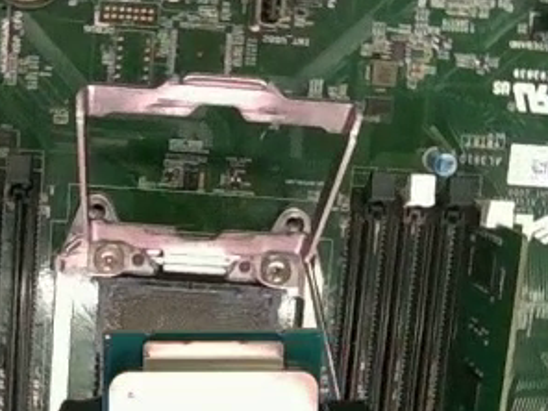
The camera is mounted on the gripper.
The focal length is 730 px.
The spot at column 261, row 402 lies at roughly 6 inches from the camera.
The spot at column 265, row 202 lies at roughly 8 inches from the camera.
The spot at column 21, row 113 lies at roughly 8 inches from the camera.
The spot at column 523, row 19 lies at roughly 8 inches from the camera.
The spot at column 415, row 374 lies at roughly 9 inches from the camera.
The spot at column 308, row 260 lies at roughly 8 inches from the camera.
